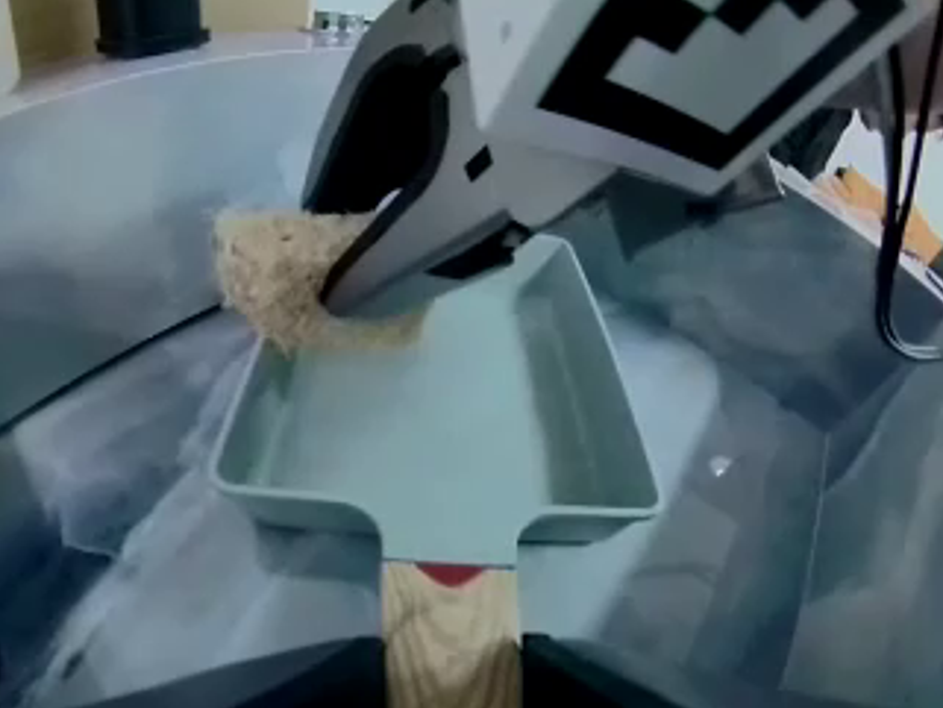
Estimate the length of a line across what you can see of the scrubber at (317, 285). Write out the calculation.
Physical size ≈ 5.5 cm
Endpoints: (317, 215), (317, 348)
Apparent size = 348 − 215 = 133 px
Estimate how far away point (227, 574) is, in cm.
15.1
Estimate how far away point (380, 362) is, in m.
0.230
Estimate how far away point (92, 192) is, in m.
0.145
